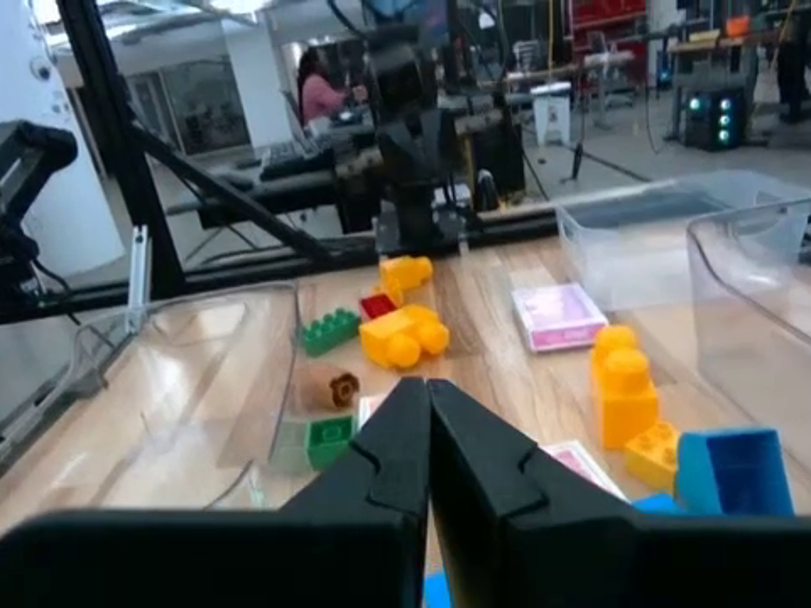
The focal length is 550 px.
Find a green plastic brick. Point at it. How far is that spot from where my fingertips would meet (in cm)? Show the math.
Where the fingertips would meet: pixel (429, 401), depth ≈ 10.9 cm
Green plastic brick: pixel (335, 328), depth ≈ 55.2 cm
Ahead = object depth − fingertip depth = 55.2 − 10.9 = 44.3 cm
Right of the fingertips ≈ -5.1 cm
Down from the fingertips ≈ 0.2 cm
Total distance = √(ahead² + right² + down²) = √(44.3² + (-5.1)² + 0.2²) = 44.6 cm
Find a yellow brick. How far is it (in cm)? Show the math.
Pixel: (651, 450)
Opposite edges: (649, 486), (653, 427)
Size in the image = √((653 − 649)² + (486 − 427)²) = 59 px
True size ≈ 3.4 cm
Distance from the camera = focal length × true size / size in the image = 550 × 3.4 / 59 = 31.7 cm
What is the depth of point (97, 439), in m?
0.461
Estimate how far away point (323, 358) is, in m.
0.526
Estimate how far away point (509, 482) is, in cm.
6.5
